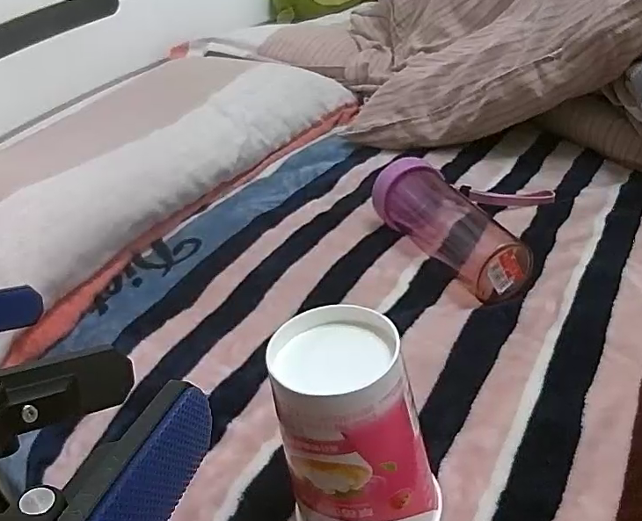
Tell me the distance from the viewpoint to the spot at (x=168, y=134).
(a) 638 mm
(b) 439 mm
a
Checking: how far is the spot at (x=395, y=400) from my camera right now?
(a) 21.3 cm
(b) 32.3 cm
a
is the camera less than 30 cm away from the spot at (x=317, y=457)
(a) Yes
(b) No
a
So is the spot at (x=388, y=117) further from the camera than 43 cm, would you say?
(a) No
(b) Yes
b
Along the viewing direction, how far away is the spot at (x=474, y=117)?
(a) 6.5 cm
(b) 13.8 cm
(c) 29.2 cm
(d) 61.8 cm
d
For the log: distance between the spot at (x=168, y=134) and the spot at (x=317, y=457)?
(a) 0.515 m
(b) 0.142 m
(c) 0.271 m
a
